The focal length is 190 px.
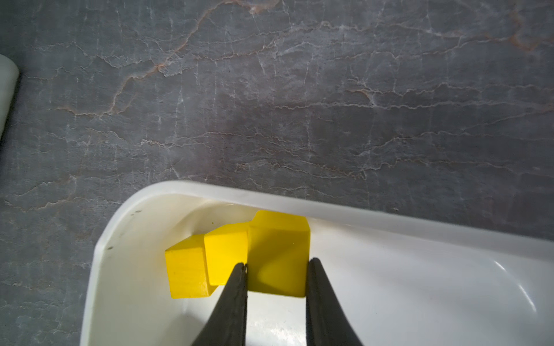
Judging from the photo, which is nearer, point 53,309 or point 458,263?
point 458,263

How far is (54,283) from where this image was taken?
0.198 meters

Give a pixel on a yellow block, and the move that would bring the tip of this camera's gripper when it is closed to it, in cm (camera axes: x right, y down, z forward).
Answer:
(277, 258), offset (0.2, -1.3, -1.0)

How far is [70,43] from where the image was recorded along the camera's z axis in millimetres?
212

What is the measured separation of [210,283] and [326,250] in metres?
0.082

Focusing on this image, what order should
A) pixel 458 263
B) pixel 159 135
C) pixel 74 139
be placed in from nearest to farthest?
pixel 458 263, pixel 159 135, pixel 74 139

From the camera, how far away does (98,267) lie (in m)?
0.105

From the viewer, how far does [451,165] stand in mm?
124

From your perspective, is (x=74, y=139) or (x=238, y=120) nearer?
(x=238, y=120)

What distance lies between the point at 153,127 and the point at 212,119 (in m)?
0.061

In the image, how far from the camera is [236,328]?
66mm

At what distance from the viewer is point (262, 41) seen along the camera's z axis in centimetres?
15.9

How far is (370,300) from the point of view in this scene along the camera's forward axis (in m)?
0.129

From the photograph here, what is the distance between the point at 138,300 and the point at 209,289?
0.161 ft

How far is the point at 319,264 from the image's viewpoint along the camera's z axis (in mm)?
88

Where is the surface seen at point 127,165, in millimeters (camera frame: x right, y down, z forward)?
(-138, -2, 185)

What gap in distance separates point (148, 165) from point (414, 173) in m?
0.215

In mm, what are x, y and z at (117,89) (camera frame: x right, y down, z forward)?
(-155, -73, 193)
